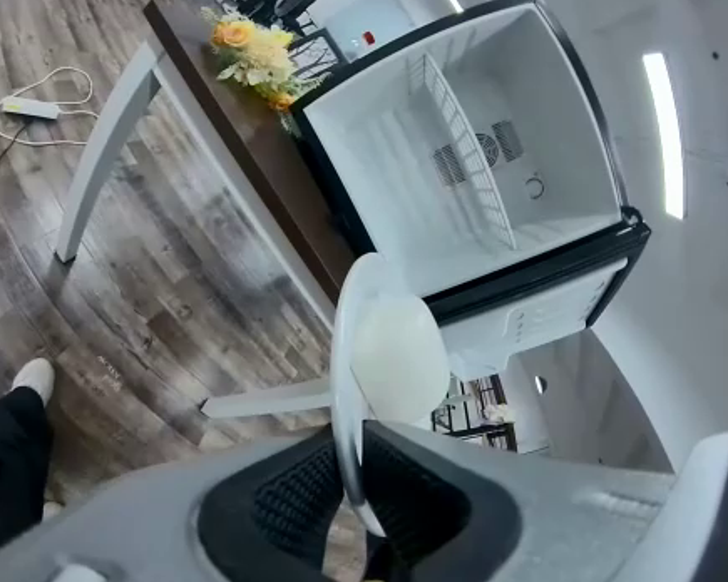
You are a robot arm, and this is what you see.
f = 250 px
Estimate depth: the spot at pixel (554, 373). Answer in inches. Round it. about 152 inches
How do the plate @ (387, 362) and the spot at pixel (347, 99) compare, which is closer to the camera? the plate @ (387, 362)
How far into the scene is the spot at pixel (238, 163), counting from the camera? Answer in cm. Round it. about 29 centimetres
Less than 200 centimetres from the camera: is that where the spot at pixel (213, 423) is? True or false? true
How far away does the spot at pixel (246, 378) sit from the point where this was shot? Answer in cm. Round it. about 101 centimetres
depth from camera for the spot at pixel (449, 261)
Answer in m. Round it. about 0.51 metres
